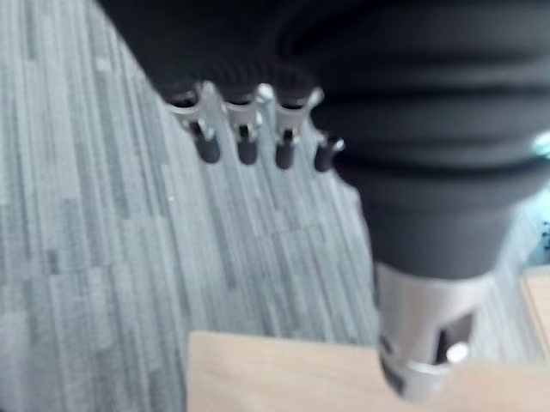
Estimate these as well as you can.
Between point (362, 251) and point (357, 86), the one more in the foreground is point (357, 86).
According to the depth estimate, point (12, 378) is 39 cm from the camera.
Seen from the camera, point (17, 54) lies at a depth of 53 cm.
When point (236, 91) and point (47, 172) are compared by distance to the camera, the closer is point (236, 91).
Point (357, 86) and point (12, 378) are 62 cm apart.
